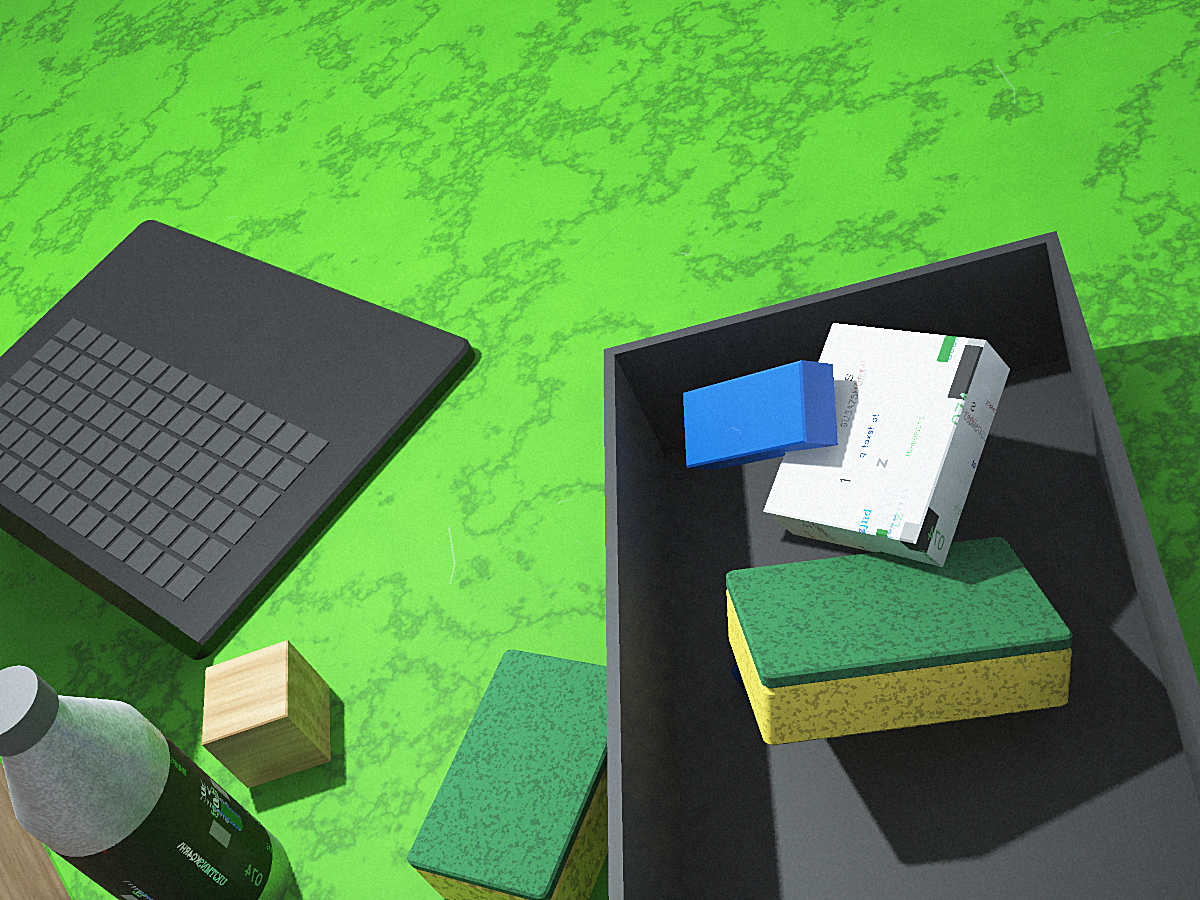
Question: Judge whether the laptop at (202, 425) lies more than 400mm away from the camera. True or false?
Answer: true

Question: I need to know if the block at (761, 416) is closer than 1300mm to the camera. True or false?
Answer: true

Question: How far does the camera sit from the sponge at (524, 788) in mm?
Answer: roughly 600mm

